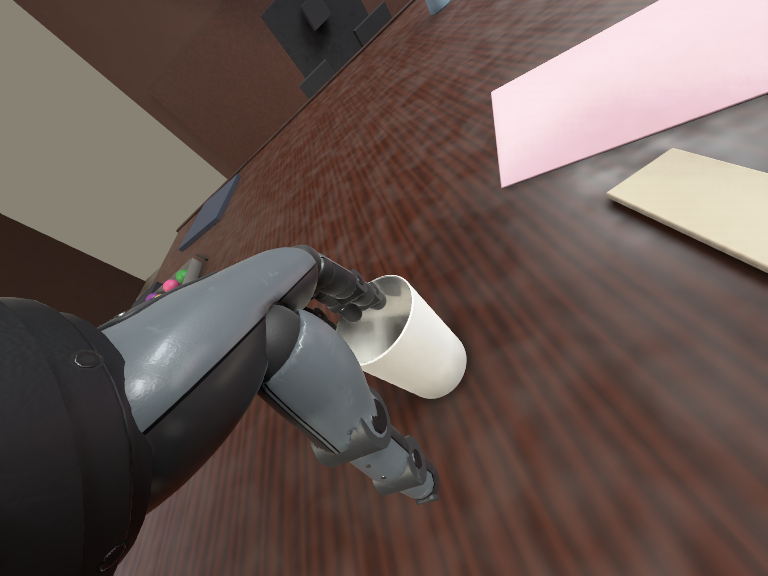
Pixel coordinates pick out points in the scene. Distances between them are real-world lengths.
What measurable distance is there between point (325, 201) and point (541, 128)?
0.415m

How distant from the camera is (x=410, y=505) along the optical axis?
21.2 centimetres

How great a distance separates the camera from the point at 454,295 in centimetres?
28.9

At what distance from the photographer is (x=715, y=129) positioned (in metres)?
0.230

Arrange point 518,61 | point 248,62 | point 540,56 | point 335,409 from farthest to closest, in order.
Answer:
point 248,62
point 518,61
point 540,56
point 335,409

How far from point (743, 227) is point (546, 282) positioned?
116 mm

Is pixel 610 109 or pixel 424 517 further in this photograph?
pixel 610 109

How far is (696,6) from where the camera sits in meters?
0.305

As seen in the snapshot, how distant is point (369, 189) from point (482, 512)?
481mm

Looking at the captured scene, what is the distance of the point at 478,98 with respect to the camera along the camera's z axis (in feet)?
1.537

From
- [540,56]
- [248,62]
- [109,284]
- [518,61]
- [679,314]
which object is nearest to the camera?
[679,314]

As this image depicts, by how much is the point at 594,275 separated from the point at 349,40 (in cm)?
224.9

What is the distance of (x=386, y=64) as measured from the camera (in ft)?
2.977

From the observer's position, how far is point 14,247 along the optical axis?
399.7 cm

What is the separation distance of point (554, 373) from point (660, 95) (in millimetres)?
300

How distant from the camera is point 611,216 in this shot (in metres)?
0.240

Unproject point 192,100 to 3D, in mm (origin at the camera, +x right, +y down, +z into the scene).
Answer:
(-2111, -2067, 3048)

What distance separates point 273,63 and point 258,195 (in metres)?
3.098

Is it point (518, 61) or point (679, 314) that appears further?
point (518, 61)

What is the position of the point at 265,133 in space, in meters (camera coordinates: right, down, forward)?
(-1.471, -1.918, 3.431)

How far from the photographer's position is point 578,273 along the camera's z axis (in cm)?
23.1

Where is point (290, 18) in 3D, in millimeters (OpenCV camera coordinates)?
(-554, -1598, 1639)
